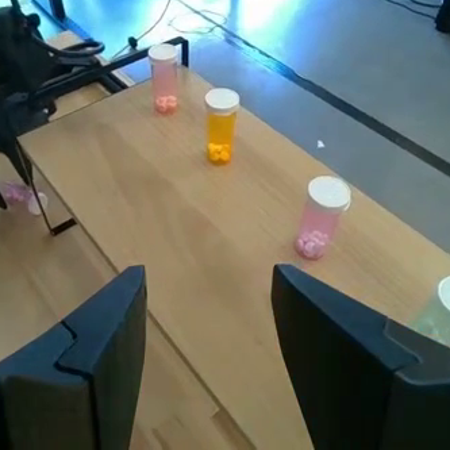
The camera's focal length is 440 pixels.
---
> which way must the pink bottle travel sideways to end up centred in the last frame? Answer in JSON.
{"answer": "left"}
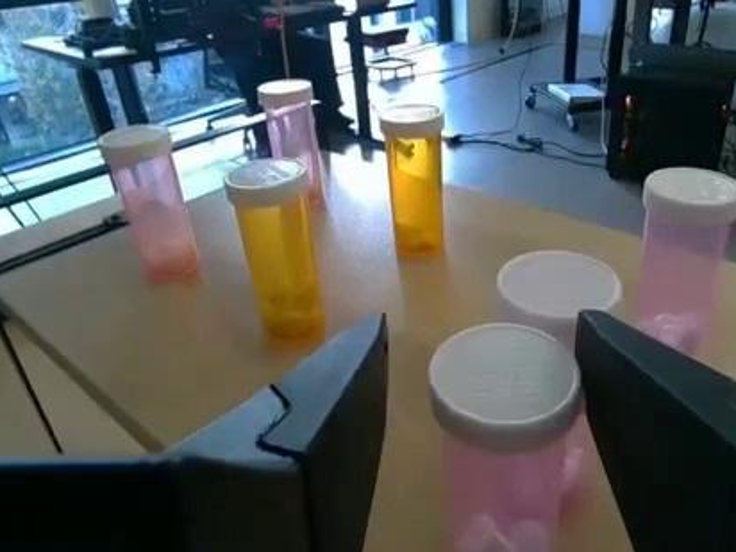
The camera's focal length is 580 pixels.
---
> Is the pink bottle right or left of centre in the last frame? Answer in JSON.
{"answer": "left"}
